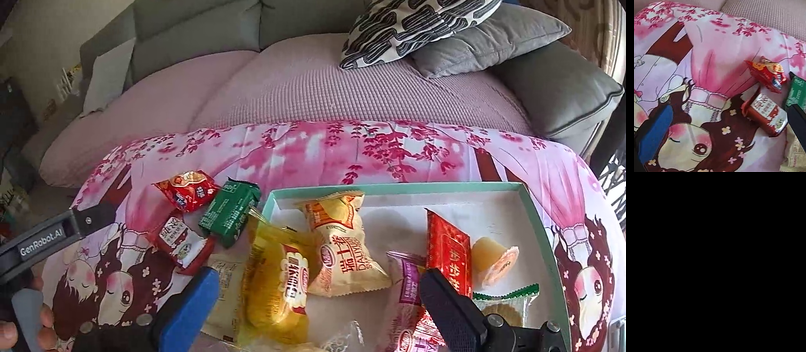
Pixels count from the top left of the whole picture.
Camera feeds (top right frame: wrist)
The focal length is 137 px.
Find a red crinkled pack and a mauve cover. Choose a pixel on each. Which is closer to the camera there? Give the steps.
Red crinkled pack: at (766, 74), depth ≈ 20.4 cm
Mauve cover: at (774, 6), depth ≈ 39.7 cm
Depths: 20.4 < 39.7
Closer to the camera: red crinkled pack
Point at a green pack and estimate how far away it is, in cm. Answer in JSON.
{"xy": [797, 92], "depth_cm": 21.4}
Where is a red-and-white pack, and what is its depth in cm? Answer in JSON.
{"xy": [765, 114], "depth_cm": 18.9}
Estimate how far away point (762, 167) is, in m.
0.16
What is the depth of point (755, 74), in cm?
21.3
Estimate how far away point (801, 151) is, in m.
0.16
